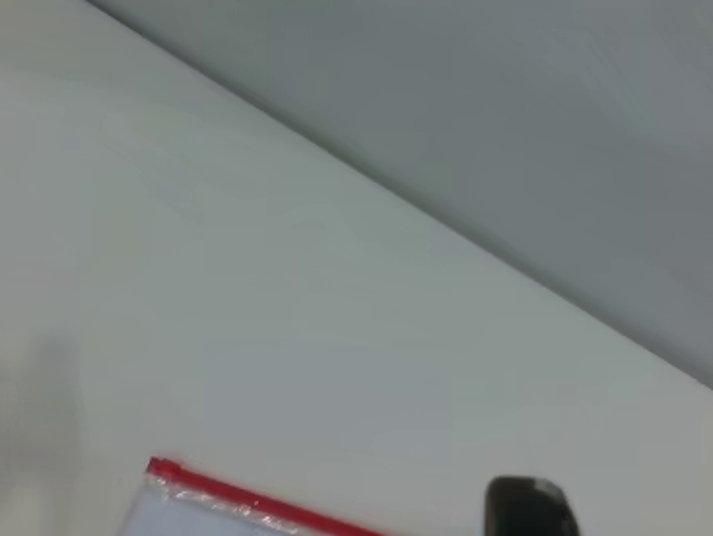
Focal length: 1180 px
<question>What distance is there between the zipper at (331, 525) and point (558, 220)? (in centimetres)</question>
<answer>~21.0cm.</answer>
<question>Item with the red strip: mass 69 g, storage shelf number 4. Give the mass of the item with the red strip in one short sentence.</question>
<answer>Its mass is 69 g.</answer>
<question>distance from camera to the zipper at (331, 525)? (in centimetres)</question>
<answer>~64.5cm.</answer>
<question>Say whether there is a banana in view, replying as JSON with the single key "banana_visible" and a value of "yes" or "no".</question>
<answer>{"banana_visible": "no"}</answer>
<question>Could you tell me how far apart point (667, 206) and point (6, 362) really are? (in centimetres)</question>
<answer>~39.9cm.</answer>
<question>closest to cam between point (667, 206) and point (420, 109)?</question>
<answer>Point (667, 206).</answer>
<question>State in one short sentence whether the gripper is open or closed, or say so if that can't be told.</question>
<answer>I can't tell whether the gripper is open or closed, because too little of it is in view.</answer>
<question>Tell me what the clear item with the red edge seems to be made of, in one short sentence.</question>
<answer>It seems to be made of clear plastic.</answer>
